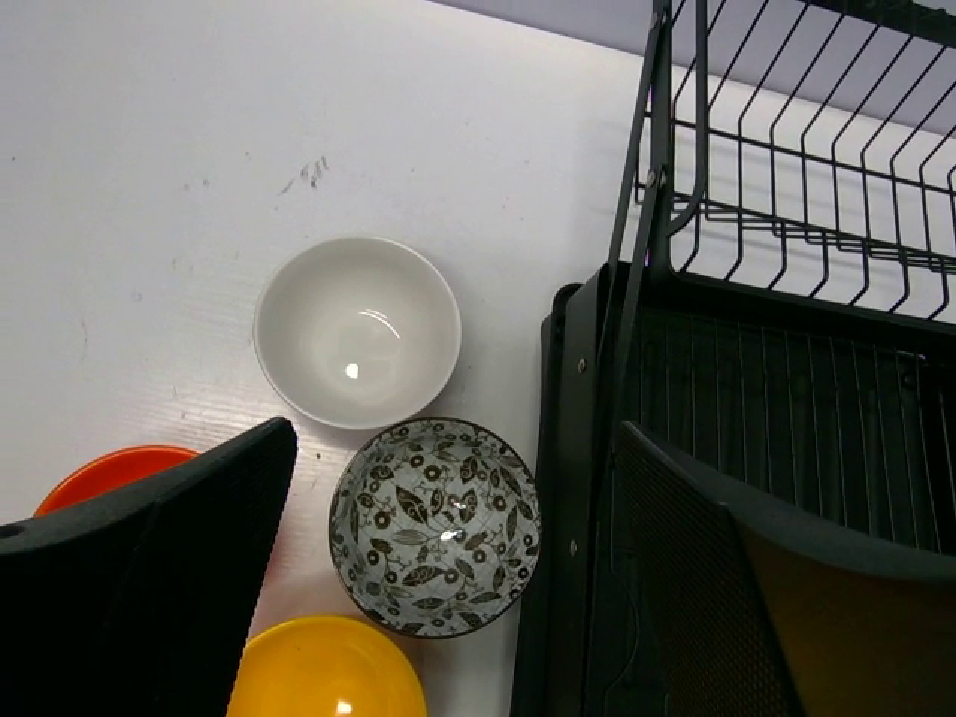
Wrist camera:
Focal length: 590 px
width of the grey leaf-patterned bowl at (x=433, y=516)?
Approx. 11.5 centimeters
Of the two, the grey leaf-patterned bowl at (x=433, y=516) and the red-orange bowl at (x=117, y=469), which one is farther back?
The grey leaf-patterned bowl
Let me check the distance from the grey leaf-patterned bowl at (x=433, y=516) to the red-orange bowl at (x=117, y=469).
Approx. 17.6 centimeters
